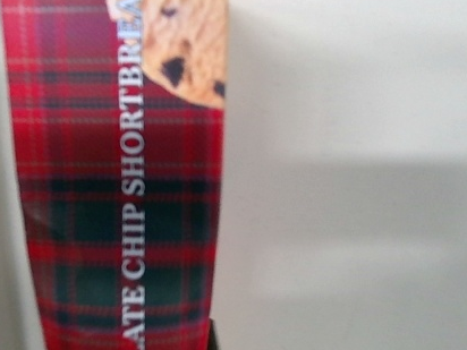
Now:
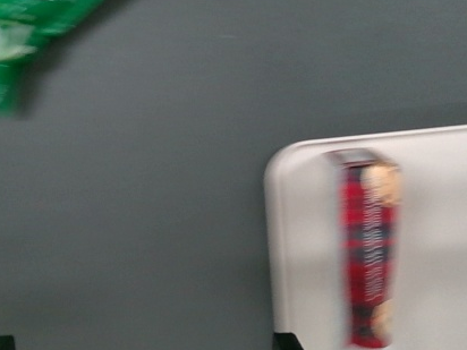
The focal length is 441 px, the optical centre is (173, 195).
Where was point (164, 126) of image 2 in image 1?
out of view
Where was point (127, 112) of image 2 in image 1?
out of view
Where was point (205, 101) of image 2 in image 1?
out of view
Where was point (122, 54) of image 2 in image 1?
out of view
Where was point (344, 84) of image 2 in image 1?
out of view
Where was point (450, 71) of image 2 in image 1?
out of view
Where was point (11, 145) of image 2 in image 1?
out of view
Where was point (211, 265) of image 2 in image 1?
out of view
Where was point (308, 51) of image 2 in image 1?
out of view
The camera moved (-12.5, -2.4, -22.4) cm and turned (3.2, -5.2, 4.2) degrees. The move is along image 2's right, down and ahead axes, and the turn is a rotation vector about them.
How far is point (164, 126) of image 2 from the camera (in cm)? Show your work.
Same point in image 1: out of view, so can't triangulate
Estimated depth ≈ 39.0 cm
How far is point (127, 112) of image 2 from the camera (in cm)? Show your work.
Same point in image 1: out of view, so can't triangulate
Estimated depth ≈ 39.1 cm
